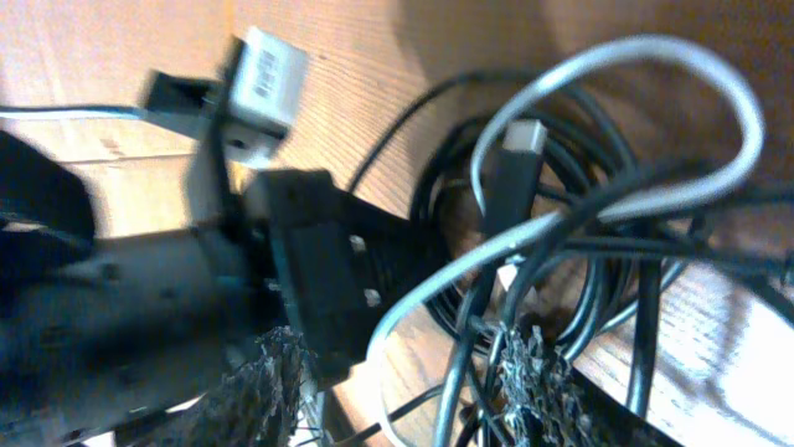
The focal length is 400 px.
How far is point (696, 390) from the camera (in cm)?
11.0
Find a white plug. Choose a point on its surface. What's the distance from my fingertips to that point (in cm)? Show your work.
Where the fingertips would meet: at (392, 369), depth ≈ 9.5 cm
White plug: at (274, 63), depth ≈ 14.9 cm
Ahead = object depth - fingertip depth = 14.9 - 9.5 = 5.4 cm
Right of the fingertips ≈ -4.4 cm
Down from the fingertips ≈ -9.4 cm
Distance = √(ahead² + right² + down²) = √(5.4² + (-4.4)² + (-9.4)²) = 11.7 cm
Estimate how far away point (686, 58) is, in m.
0.100
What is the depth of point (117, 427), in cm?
10.3
